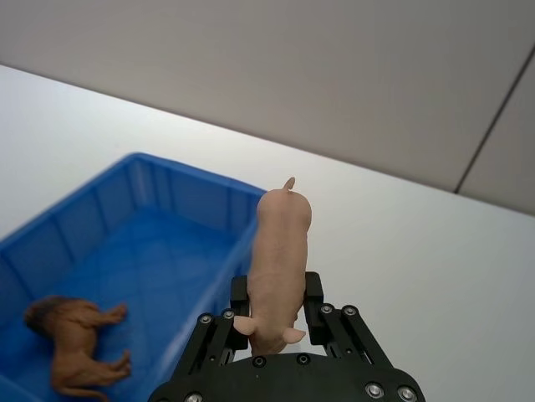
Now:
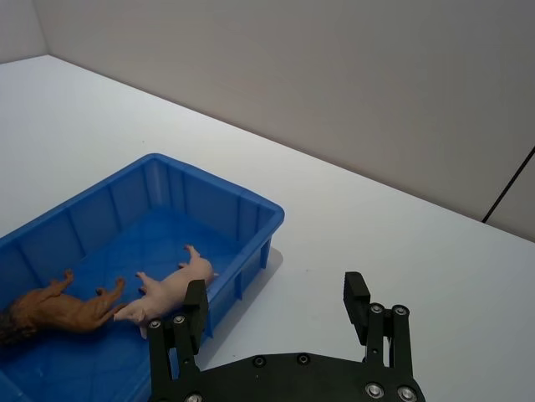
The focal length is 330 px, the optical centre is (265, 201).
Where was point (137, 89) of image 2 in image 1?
[103, 93]
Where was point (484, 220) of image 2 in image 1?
[456, 191]
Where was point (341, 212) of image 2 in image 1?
[325, 196]
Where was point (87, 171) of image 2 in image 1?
[62, 179]
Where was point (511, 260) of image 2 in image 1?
[485, 225]
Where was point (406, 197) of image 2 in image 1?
[384, 177]
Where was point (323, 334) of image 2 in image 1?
hidden
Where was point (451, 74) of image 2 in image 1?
[417, 56]
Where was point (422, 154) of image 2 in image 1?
[395, 135]
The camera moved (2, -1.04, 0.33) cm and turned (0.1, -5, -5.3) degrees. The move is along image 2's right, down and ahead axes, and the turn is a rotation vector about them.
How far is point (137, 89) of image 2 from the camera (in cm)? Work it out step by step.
Same point in image 1: (103, 93)
Lens distortion: small
Corrected for the turn = (103, 93) rotated by (-0.1, 5, 5.3) degrees = (147, 85)
Disparity in x = 147 - 137 = 10 px
Pixels from centre = 147 - 265 = -118 px
Depth = (focal length * move right - pixels from centre * move ahead) / disparity = (330 * 2 - (-118) * 0.33) / 10 = (660 - (-38.94)) / 10 = 698.94 / 10 = 69.9 cm
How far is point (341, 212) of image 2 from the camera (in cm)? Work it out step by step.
Same point in image 1: (325, 196)
Lens distortion: small
Corrected for the turn = (325, 196) rotated by (-0.1, 5, 5.3) degrees = (355, 204)
Disparity in x = 355 - 341 = 14 px
Pixels from centre = 355 - 265 = 90 px
Depth = (focal length * move right - pixels from centre * move ahead) / disparity = (330 * 2 - 90 * 0.33) / 14 = (660 - 29.7) / 14 = 630.3 / 14 = 45.0 cm
